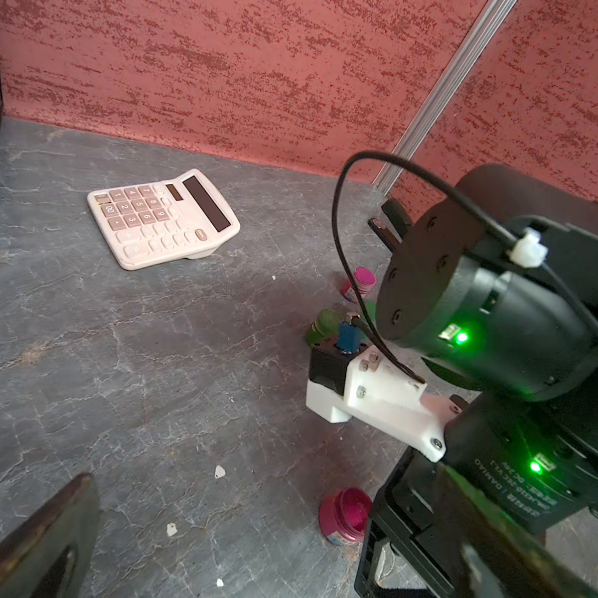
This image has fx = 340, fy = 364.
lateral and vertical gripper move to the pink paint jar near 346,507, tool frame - 6.1 centimeters to the right / 15.8 centimeters down
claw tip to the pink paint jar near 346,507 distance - 19.4 centimeters
